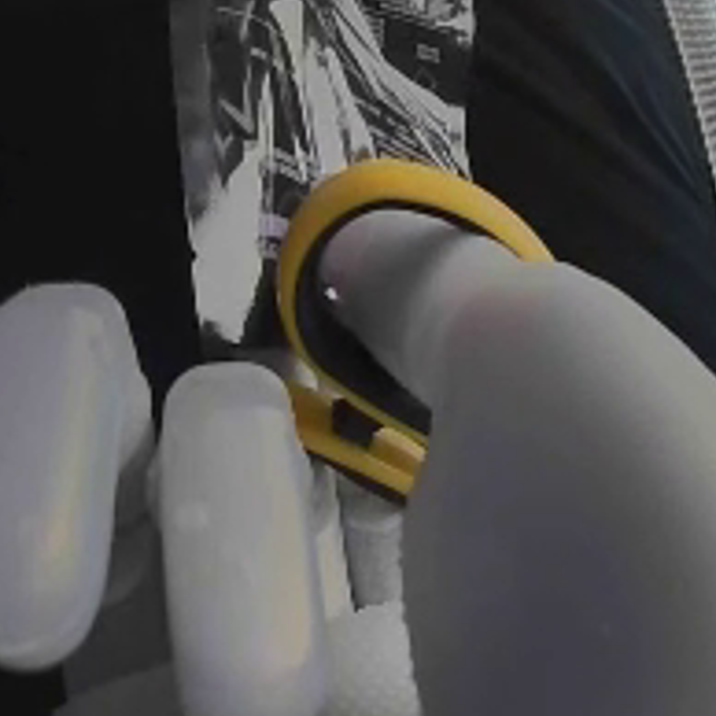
1. Relative to the camera, is pixel 677,23 farther off than pixel 522,60?
1) Yes 2) No
1
2. Can you tell how far pixel 573,31 is from the camera?
1) 225.3 cm 2) 114.1 cm
2
3. What depth would a depth sensor at the camera report for pixel 555,171?
1) 235.7 cm 2) 150.7 cm 3) 96.4 cm
3
4. What is the Euclidean distance between pixel 112,197 and pixel 607,53?
1) 76.4 cm 2) 128.3 cm 3) 45.5 cm
2
